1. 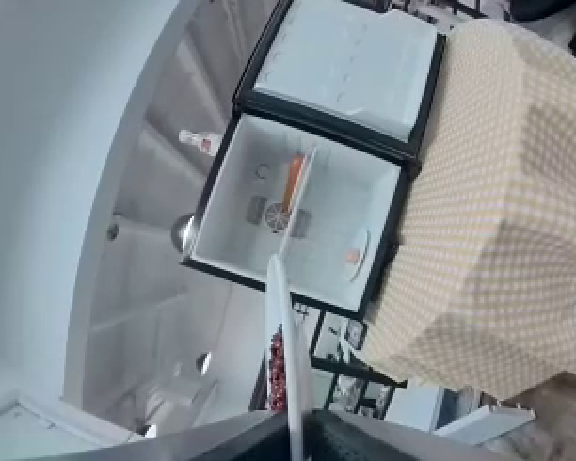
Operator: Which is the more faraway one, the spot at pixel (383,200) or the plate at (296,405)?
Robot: Farther: the spot at pixel (383,200)
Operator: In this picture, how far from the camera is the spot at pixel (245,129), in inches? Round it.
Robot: Around 29 inches.
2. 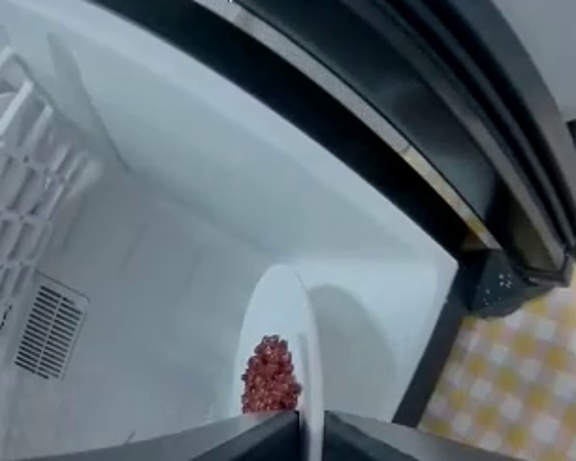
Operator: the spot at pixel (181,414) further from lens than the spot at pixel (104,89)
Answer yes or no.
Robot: Yes.
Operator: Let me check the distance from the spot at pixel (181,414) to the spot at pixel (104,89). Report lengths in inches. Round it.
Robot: Just about 11 inches.
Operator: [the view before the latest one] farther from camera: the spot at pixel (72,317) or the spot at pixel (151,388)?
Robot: Farther: the spot at pixel (151,388)
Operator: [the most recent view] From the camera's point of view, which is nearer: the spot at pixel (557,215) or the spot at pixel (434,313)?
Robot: The spot at pixel (557,215) is the nearer one.
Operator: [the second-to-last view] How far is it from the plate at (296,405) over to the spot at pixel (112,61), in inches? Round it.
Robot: That's roughly 87 inches.
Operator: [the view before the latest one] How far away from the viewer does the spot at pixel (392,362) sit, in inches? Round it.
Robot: I'd estimate 22 inches.
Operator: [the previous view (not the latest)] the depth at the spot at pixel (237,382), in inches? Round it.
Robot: 130 inches from the camera.
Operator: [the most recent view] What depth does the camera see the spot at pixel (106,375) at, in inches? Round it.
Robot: Roughly 9 inches.
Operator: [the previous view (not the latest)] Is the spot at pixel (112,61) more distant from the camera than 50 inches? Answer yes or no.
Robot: Yes.
